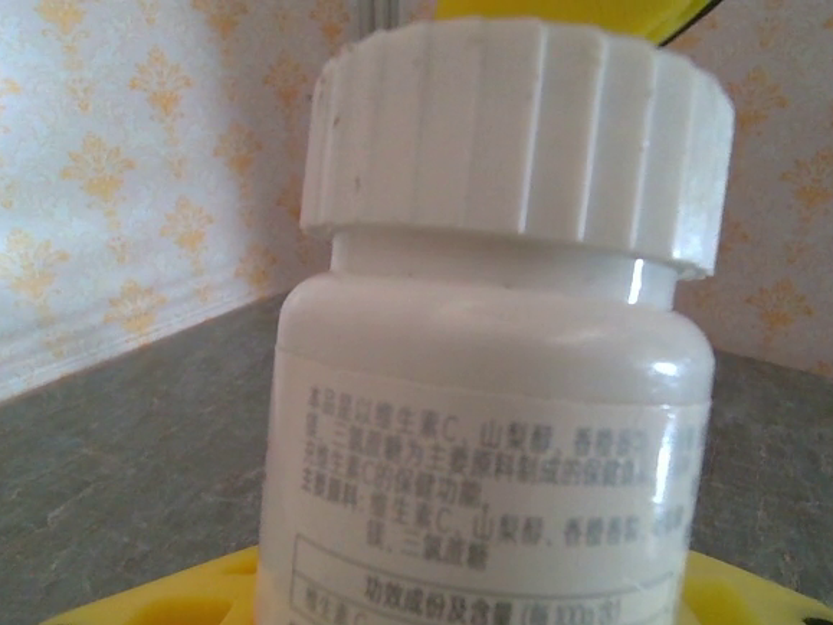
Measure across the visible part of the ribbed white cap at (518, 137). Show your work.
Real size ≈ 4.4 cm
Edges: (312, 114), (728, 161)
Size in the image = √((728 − 312)² + (161 − 114)²) = 419 px
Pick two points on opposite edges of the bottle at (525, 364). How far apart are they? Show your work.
Real size ≈ 4.4 cm
Edges: (279, 345), (712, 380)
Size in the image = √((712 − 279)² + (380 − 345)²) = 434 px
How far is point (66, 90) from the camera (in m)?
0.427
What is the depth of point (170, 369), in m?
0.490
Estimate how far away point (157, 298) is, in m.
0.534
